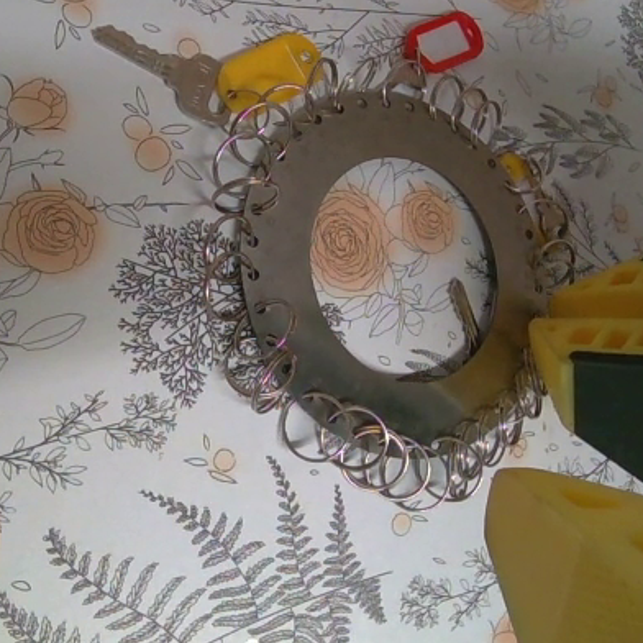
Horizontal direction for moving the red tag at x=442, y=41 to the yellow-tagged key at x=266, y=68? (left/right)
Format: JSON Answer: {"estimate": "left"}
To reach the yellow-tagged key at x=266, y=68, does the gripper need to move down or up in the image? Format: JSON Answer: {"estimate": "up"}
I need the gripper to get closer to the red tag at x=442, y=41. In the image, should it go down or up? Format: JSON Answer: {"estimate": "up"}
